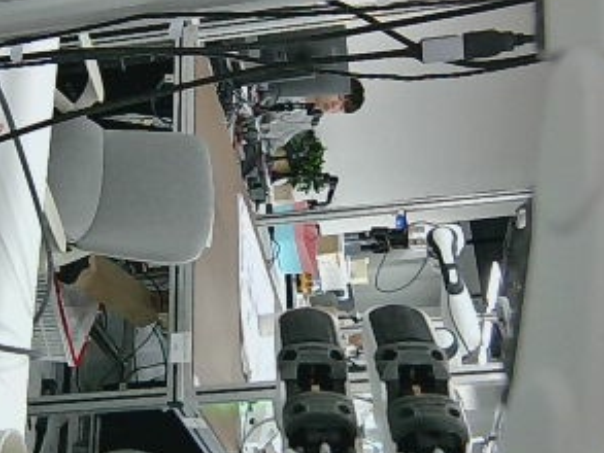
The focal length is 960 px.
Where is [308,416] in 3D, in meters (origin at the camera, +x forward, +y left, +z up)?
(0.216, -0.001, -0.043)

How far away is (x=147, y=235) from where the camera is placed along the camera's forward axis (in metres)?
1.96

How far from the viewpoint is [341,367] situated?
0.765 ft

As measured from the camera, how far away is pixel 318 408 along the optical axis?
0.22 meters

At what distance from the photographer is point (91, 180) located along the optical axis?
6.710ft

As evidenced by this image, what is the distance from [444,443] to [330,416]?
0.03m

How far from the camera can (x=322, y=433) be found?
0.722 feet

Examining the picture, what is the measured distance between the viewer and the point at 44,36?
0.60 metres

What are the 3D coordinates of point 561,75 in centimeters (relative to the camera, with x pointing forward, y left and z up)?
(8.5, -2.2, 1.3)

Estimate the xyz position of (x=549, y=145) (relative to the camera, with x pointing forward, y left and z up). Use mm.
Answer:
(85, -21, 7)

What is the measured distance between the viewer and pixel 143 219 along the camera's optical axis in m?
1.99

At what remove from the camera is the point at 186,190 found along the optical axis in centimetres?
201.9

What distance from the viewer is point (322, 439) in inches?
8.70
